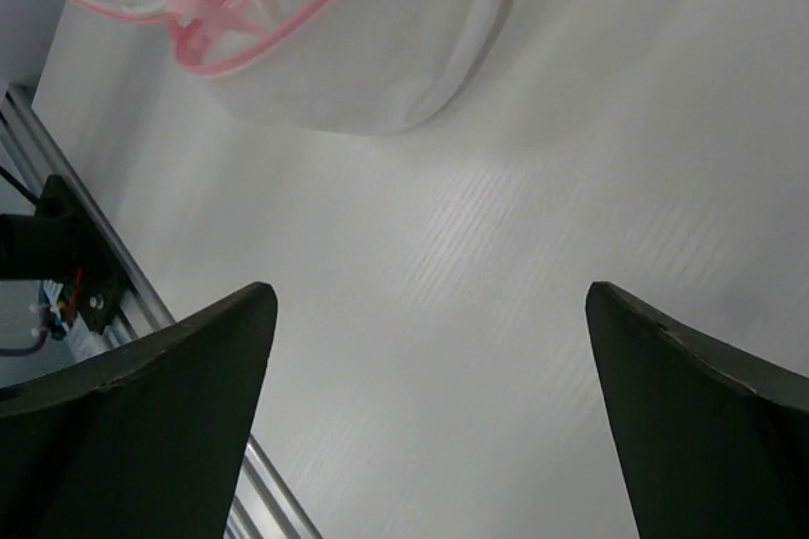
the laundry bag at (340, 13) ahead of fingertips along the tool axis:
5 inches
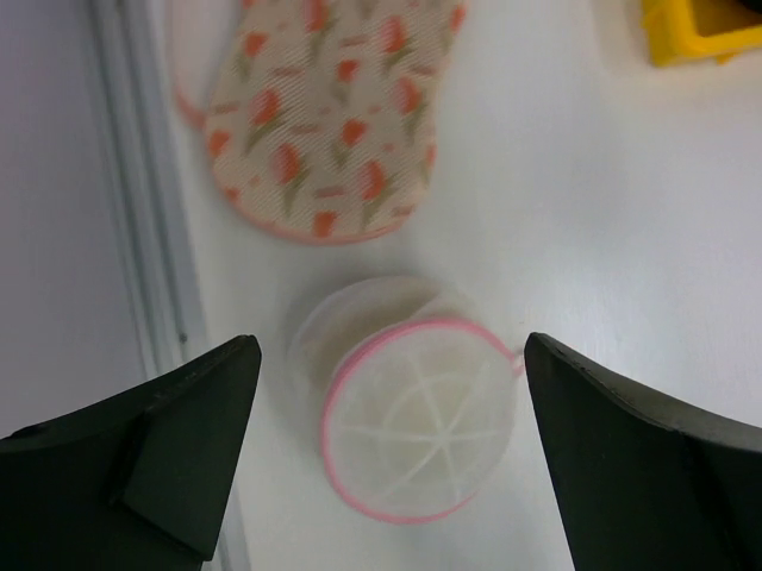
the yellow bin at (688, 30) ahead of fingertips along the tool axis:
11 inches
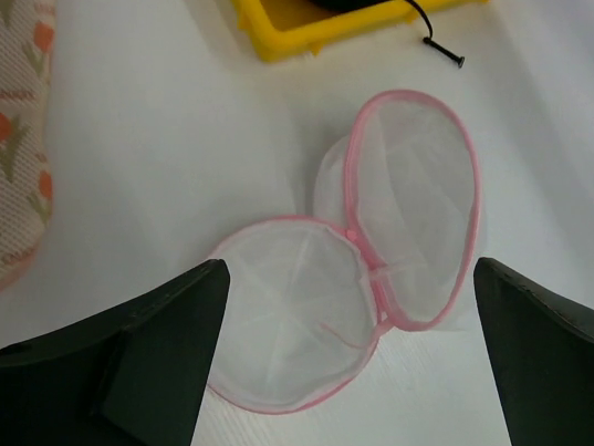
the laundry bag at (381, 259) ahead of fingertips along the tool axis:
5 inches
